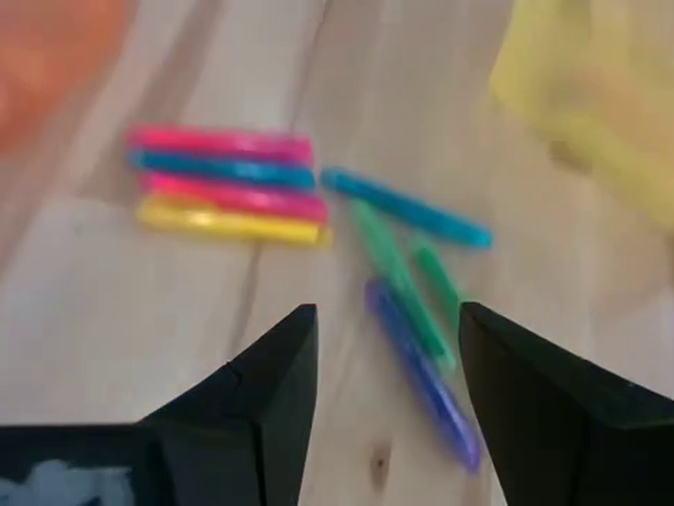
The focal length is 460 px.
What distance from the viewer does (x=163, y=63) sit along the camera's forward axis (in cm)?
24.6

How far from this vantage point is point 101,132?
8.97 inches

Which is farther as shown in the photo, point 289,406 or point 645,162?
point 645,162

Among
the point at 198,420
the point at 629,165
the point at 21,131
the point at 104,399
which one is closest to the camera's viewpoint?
the point at 198,420

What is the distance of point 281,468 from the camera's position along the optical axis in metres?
0.07

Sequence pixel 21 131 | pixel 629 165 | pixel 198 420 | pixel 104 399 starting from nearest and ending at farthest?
1. pixel 198 420
2. pixel 104 399
3. pixel 21 131
4. pixel 629 165

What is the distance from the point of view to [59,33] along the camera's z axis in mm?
210

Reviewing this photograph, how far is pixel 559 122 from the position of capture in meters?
0.26

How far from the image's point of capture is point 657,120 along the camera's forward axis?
0.27 metres

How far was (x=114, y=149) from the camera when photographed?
22.5 centimetres

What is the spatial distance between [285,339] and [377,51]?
0.23 metres

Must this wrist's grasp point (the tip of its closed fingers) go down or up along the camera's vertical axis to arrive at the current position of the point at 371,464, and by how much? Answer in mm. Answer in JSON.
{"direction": "down", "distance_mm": 69}

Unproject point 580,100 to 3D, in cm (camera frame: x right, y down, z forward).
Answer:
(14.6, -9.1, 26.5)

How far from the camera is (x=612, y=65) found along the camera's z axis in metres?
0.28

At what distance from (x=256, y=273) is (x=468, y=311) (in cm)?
12.5

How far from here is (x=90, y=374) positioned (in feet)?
0.62

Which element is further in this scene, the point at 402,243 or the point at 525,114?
the point at 525,114

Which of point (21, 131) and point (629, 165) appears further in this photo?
point (629, 165)

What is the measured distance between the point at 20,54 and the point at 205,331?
0.14m

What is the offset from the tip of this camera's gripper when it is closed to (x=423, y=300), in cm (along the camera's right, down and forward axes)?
(2.6, 0.4, 10.4)

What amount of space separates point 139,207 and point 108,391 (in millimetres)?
82

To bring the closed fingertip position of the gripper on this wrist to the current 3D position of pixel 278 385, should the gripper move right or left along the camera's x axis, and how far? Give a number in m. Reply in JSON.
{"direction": "left", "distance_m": 0.023}

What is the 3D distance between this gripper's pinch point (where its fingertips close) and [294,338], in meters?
0.03

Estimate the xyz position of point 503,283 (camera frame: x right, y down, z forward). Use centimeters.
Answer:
(8.2, 1.5, 22.1)

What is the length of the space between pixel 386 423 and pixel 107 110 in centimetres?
20.2

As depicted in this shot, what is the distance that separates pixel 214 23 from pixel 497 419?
0.26 m

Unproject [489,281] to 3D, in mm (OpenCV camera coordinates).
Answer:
(74, 14, 220)
